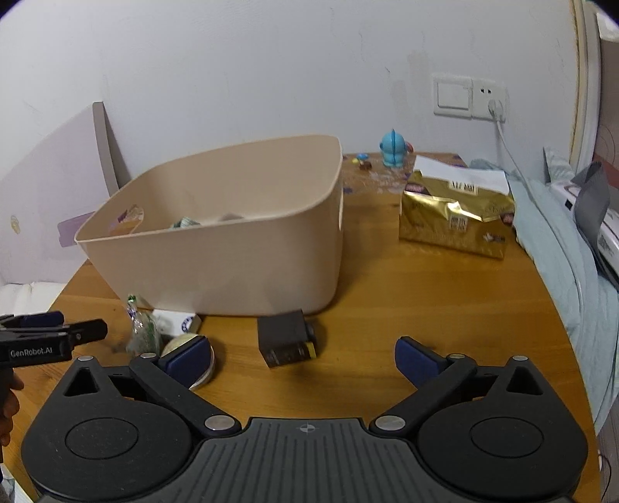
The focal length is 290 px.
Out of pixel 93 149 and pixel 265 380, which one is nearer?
pixel 265 380

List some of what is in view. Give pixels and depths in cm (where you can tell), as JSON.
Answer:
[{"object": "black box", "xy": [288, 341], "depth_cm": 21.9}, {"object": "blue figurine", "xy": [393, 149], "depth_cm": 47.8}, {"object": "bag", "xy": [143, 329], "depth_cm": 23.8}, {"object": "gold tissue pack", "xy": [453, 217], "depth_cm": 27.7}, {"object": "tin", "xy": [175, 344]}]

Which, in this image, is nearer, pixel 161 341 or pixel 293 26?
pixel 161 341

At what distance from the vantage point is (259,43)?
0.440 metres

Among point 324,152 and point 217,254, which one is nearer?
point 217,254

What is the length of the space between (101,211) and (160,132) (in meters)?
0.410

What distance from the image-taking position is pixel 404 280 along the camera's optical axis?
28.9 cm

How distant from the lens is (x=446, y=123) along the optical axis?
49.9 cm

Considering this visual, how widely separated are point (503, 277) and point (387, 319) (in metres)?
0.147

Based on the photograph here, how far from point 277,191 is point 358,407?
0.969 ft

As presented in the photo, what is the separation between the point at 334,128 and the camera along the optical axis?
553 mm

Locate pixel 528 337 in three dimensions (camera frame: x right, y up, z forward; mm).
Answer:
(207, -61, 207)

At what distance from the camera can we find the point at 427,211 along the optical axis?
0.292 metres

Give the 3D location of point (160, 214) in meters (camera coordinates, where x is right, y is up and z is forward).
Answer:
(-0.230, 0.091, 0.406)

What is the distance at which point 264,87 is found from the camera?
50.6 cm

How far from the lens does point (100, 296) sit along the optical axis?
14.04 inches

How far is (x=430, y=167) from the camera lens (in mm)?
324

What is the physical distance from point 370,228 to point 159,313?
0.278 metres
